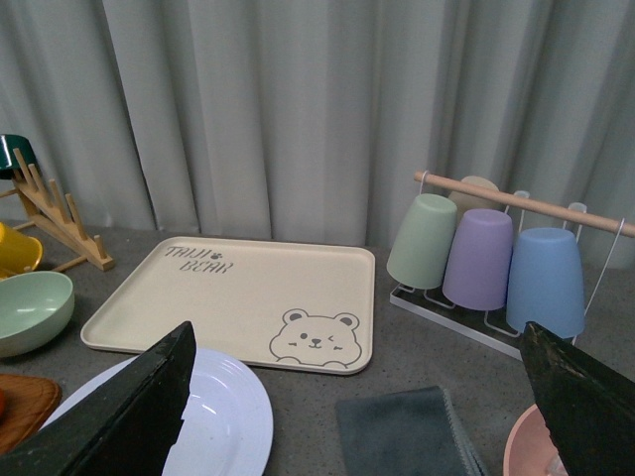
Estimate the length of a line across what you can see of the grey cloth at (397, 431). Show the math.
True size ≈ 12.2 cm
Opposite edges: (339, 431), (463, 431)
Size in pixels = 463 - 339 = 124 px
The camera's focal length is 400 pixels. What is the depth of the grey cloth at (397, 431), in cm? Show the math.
Distance = focal length · true size / size in pixels = 400 · 12.2 / 124 = 39.4 cm
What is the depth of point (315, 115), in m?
0.607
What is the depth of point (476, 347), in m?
0.501
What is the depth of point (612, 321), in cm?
54.0
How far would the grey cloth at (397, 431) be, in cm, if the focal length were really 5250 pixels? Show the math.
Distance = focal length · true size / size in pixels = 5250 · 12.2 / 124 = 516.5 cm
